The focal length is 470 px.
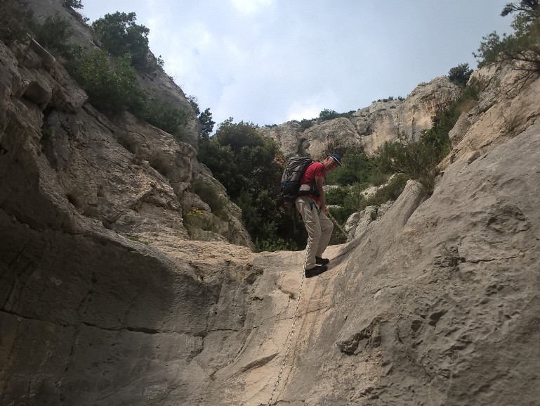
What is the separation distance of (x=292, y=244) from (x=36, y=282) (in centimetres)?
985

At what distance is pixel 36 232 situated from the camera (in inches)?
250

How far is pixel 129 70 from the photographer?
14.8 meters

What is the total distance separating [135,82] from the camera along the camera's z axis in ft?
49.2

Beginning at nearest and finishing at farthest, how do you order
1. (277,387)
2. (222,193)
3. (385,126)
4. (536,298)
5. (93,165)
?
(536,298), (277,387), (93,165), (222,193), (385,126)

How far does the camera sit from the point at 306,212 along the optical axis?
7586mm

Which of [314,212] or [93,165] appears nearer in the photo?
[314,212]

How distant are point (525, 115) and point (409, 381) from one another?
425 cm

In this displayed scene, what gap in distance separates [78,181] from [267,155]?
9.77 m

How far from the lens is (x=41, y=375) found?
5953mm

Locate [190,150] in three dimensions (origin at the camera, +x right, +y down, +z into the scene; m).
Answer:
(-2.33, -1.56, 14.22)

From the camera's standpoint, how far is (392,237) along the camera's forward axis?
598 cm

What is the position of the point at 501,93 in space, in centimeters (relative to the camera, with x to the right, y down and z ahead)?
(412, -194, 817)

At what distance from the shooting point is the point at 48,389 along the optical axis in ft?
19.2

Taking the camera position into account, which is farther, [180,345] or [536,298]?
[180,345]

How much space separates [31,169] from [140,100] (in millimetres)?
8332

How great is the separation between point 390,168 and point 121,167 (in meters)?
6.39

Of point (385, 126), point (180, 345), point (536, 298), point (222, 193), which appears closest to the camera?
point (536, 298)

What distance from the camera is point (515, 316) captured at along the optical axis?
12.4 ft

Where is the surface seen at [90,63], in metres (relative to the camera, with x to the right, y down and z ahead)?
(-4.91, -3.81, 13.36)

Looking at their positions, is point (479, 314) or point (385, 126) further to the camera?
point (385, 126)

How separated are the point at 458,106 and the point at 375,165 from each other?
6027 millimetres

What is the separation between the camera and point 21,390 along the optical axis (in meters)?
5.76
